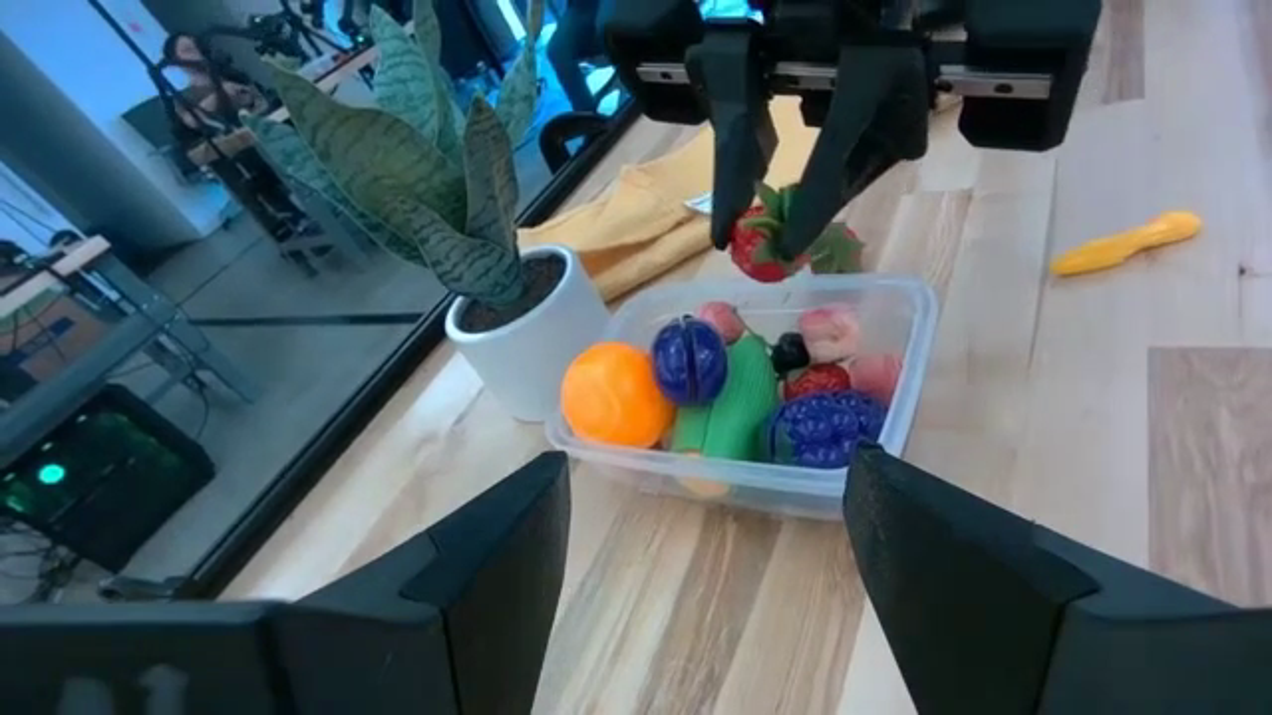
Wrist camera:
Q1. Identify the smaller object in real life: the orange toy fruit at (x=617, y=408) or the purple eggplant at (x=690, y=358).
A1. The purple eggplant

Q2. Horizontal direction for moving the orange toy fruit at (x=617, y=408) to the red toy strawberry at (x=823, y=378)? (left/right)
A2. Right

Q3. To put the white pot at (x=519, y=354) where the red toy strawberry at (x=823, y=378) is, should it go right or left in the photo?
A3. Right

Q4. With respect to the red toy strawberry at (x=823, y=378), what is the relative position of the purple eggplant at (x=690, y=358) along the camera's left/right, up/down and forward/back axes? Answer in centimeters.
A4. Left by 6 centimeters, up by 1 centimeter, back by 2 centimeters

